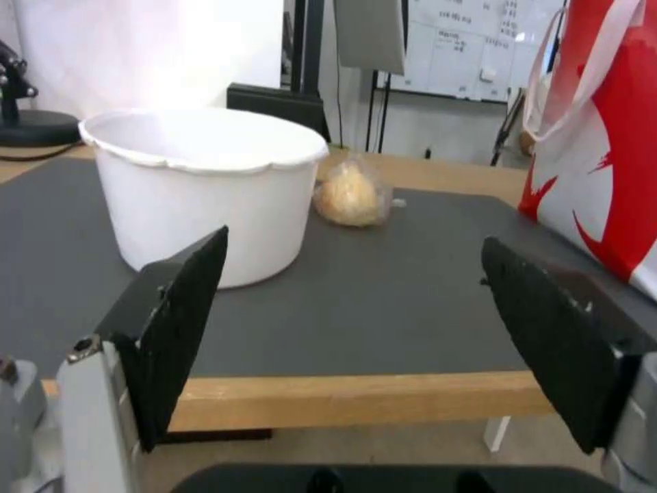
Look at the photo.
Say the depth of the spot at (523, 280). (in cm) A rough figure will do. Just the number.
10
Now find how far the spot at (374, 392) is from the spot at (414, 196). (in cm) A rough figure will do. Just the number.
39
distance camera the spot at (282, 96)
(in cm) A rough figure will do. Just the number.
69
